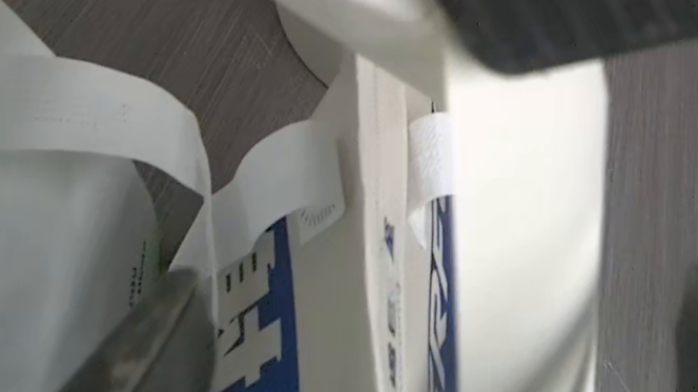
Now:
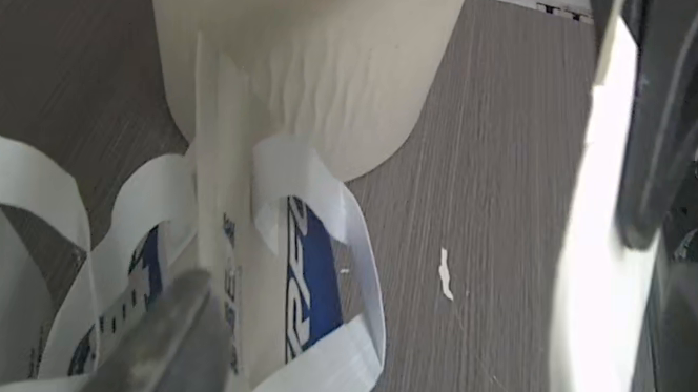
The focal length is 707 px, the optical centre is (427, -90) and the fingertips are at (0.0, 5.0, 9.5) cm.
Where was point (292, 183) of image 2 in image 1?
[450, 178]
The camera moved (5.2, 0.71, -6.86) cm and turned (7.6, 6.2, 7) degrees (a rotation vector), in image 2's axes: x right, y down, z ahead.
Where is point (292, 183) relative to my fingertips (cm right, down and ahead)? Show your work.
Same point in image 1: (450, 178)
Lens distortion: small
Without the rotation = (450, 178) rotated by (-7.6, -6.2, -7) degrees = (413, 291)
Disparity in x = 413 - 292 = 121 px
Pixels from centre = 413 - 427 = -14 px
Depth = (focal length * move right - pixels from centre * move ahead) / disparity = (707 * 5.2 - (-14) * (-6.86)) / 121 = (3676.4 - 96.04) / 121 = 3580.36 / 121 = 29.6 cm
Right of the camera: about -5.7 cm
Down from the camera: about 10.7 cm
Offset = (right, down, depth) - fingertips = (-5.7, 10.7, 29.6) - (0.0, 5.0, 9.5) = (-5.7, 5.7, 20.1) cm
Would the fingertips close on that exact spot? no
